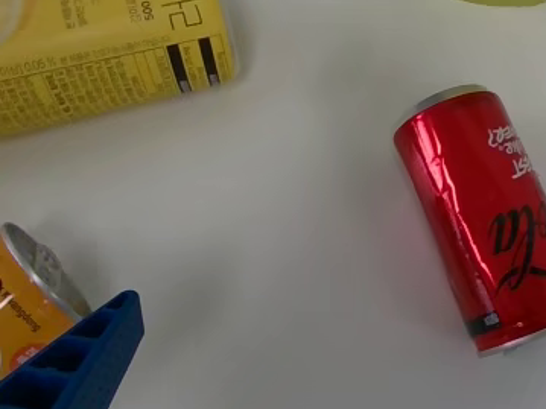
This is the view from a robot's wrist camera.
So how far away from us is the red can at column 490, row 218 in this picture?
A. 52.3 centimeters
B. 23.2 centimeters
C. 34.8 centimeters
B.
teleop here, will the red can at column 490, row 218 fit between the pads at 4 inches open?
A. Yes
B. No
A.
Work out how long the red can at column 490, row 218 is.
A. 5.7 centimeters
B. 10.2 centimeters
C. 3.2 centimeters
B.
